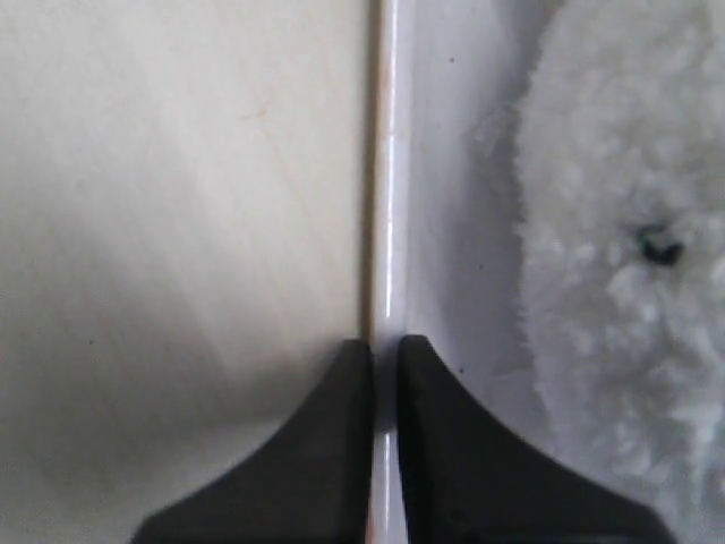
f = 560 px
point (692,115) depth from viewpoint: 9.0 cm
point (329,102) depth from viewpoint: 12.1 cm
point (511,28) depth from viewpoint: 14.0 cm
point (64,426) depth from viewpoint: 10.4 cm
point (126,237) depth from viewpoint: 10.6 cm
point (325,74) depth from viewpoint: 12.0 cm
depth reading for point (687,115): 9.1 cm
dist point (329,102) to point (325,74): 0.6 cm
